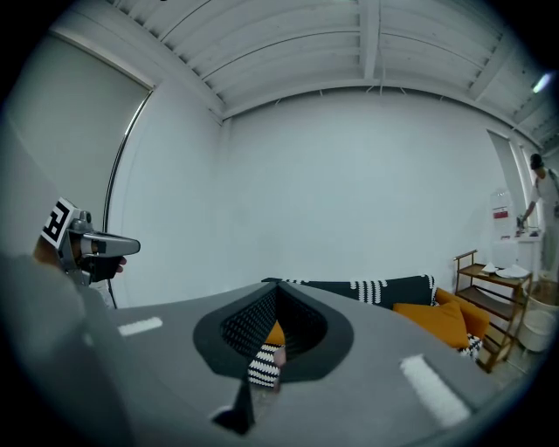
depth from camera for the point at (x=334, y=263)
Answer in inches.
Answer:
40.9 inches.
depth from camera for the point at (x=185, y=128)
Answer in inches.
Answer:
40.6 inches.
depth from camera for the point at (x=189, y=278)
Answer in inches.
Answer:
42.3 inches.
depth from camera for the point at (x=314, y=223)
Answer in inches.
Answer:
44.6 inches.
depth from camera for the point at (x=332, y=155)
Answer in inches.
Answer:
44.1 inches.
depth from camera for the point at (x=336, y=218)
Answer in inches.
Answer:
42.1 inches.
